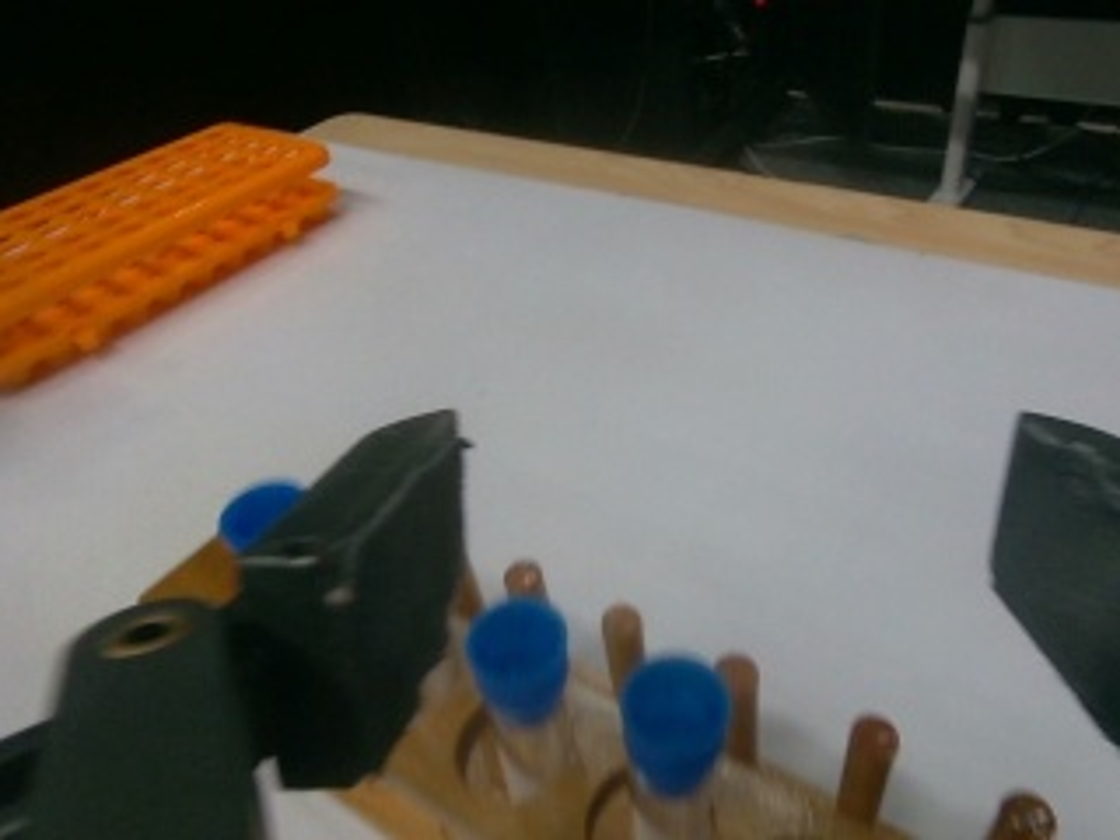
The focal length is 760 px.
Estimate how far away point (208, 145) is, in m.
0.523
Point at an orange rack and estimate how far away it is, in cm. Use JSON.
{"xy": [96, 253], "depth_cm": 41.1}
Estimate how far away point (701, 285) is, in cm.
42.0
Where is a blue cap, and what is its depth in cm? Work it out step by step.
Pixel: (677, 705)
Endpoints: (675, 659), (675, 796)
Span in the image = 796 - 659 = 137 px
Physical span ~ 2.0 cm
Depth = focal length * physical span / span in the image = 760 * 2.0 / 137 = 11.1 cm
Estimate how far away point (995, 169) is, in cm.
183.0
